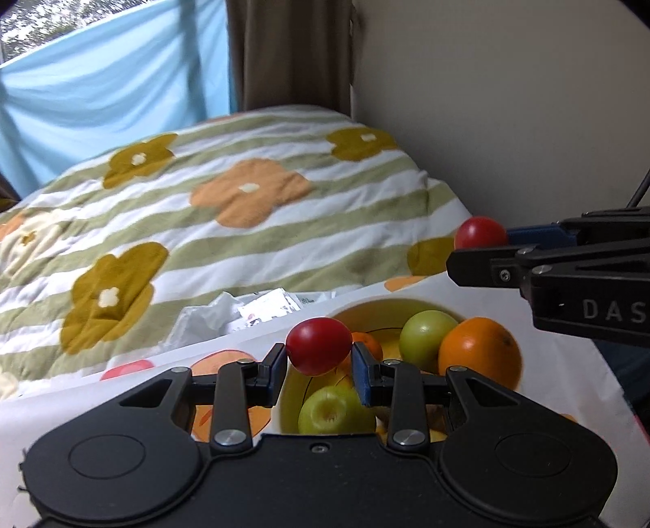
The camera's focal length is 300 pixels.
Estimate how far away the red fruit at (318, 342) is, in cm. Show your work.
Physical size ≈ 2.8 cm
Opposite edges: (309, 319), (330, 371)
Apparent size = sqrt((330 - 309)^2 + (371 - 319)^2) = 56 px
Depth = focal length * physical size / apparent size = 300 * 2.8 / 56 = 15.0 cm
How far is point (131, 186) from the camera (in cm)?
72.1
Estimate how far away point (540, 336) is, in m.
0.26
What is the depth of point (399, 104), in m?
0.95
